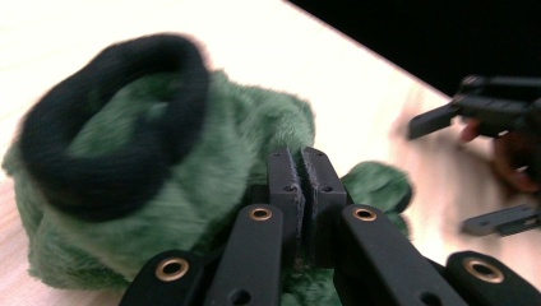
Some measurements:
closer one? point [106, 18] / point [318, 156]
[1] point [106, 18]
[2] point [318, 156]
2

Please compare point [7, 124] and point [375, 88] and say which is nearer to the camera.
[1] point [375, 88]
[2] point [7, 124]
2

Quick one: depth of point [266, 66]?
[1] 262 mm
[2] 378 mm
1

